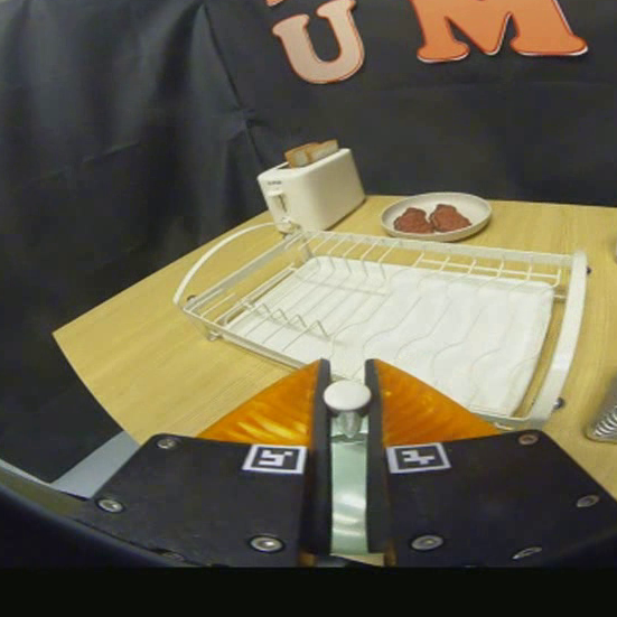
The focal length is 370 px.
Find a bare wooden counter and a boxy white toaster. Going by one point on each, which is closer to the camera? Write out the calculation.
Bare wooden counter: pixel (147, 358), depth ≈ 44.1 cm
Boxy white toaster: pixel (311, 190), depth ≈ 66.2 cm
Depths: 44.1 < 66.2
Closer to the camera: bare wooden counter
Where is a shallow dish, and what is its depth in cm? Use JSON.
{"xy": [473, 228], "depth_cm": 54.5}
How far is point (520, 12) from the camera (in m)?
0.44
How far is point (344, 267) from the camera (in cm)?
55.1
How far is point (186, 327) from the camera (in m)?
0.50
